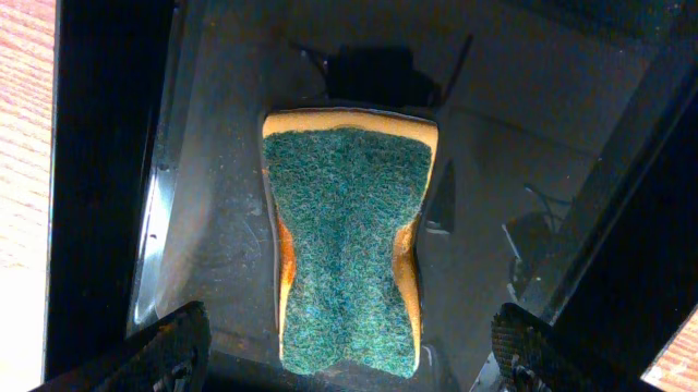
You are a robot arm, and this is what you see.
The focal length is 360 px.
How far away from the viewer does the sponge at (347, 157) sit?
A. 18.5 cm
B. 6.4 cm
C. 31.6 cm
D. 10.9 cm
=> D. 10.9 cm
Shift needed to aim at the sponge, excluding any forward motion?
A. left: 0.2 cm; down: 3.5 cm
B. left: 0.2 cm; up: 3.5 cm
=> B. left: 0.2 cm; up: 3.5 cm
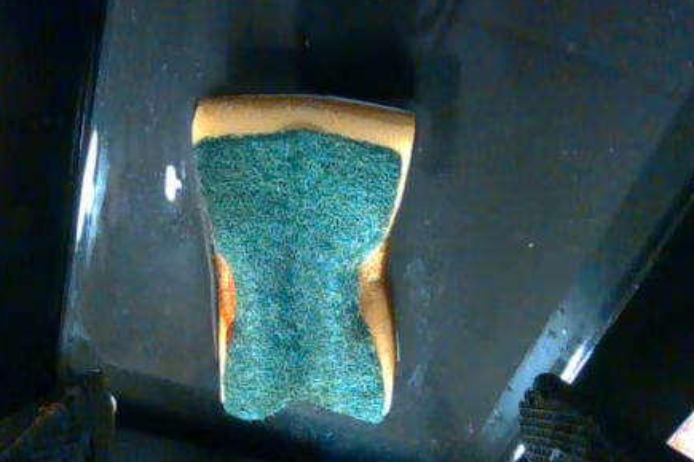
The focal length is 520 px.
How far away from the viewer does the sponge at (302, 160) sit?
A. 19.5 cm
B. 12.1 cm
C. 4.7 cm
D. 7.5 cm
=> B. 12.1 cm
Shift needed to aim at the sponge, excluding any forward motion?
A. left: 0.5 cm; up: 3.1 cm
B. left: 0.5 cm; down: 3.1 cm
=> A. left: 0.5 cm; up: 3.1 cm
